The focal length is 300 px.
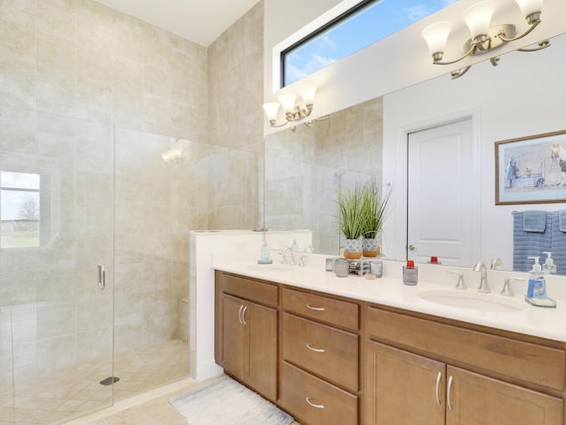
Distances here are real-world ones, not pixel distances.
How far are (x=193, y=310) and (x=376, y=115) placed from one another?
1.97 meters

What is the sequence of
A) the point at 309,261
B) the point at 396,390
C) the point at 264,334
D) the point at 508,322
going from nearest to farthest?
the point at 508,322, the point at 396,390, the point at 264,334, the point at 309,261

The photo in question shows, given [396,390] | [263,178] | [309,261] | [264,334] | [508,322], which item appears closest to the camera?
[508,322]

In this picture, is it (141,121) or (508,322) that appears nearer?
(508,322)

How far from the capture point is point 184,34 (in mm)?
3320

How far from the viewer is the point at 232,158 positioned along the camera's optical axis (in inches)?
114

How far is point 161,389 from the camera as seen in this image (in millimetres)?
2209

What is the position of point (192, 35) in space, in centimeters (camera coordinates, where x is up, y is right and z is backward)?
(197, -101, -335)

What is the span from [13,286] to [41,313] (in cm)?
26

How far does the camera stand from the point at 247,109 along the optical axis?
9.99 ft

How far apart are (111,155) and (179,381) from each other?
6.01 ft

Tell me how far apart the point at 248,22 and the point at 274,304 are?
2746 millimetres

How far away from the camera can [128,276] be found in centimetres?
240

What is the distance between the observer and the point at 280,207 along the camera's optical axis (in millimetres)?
2723

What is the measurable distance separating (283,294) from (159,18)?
3030mm

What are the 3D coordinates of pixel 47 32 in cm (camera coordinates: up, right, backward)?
(155, -203, -256)

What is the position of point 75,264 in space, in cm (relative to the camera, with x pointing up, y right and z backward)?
(-38, -153, -220)

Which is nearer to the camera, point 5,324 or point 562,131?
point 562,131

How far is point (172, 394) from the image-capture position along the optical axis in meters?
2.14

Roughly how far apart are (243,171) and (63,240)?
5.08 feet

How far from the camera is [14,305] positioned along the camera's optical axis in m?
2.03

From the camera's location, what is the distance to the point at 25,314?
6.77 feet

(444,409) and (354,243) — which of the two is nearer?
(444,409)
